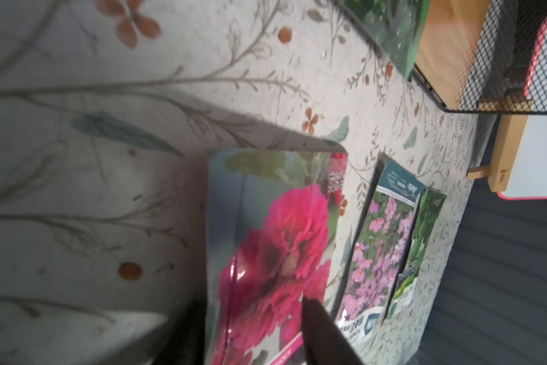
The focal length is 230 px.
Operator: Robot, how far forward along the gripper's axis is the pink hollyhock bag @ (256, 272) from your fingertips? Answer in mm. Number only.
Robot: 15
